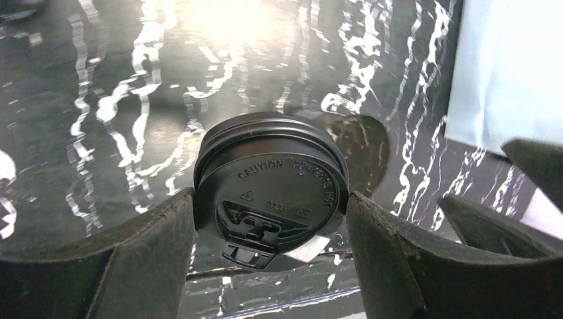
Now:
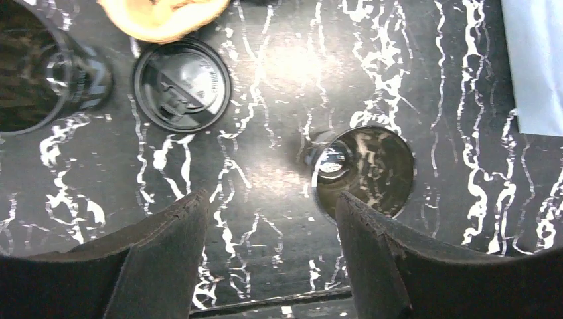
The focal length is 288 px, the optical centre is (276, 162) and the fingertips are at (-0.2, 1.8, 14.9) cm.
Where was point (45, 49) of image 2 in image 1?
out of view
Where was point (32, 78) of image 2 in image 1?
out of view
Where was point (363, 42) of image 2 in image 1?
[352, 25]
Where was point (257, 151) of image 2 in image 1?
[227, 118]
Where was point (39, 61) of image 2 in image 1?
out of view
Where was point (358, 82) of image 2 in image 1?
[337, 64]
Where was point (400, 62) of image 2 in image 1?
[378, 54]
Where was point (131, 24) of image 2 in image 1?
out of view
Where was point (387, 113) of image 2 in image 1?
[355, 101]
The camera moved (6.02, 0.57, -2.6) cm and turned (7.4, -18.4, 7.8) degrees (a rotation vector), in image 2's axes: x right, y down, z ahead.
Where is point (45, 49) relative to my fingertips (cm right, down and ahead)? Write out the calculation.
Same point in image 1: out of view, so can't triangulate
Depth ≈ 25.7 cm
Right of the camera ≈ -21.0 cm
Down from the camera ≈ -10.2 cm
From the fingertips = (right, down, depth) - fingertips = (-21.0, -10.2, 25.7) - (-0.2, 1.8, 14.9) = (-20.8, -12.0, 10.8) cm
Between the fingers? no
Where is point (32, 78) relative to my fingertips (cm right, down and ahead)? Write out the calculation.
Same point in image 1: out of view, so can't triangulate
Depth ≈ 25.6 cm
Right of the camera ≈ -22.0 cm
Down from the camera ≈ -7.5 cm
From the fingertips = (right, down, depth) - fingertips = (-22.0, -7.5, 25.6) - (-0.2, 1.8, 14.9) = (-21.8, -9.3, 10.7) cm
Between the fingers? no
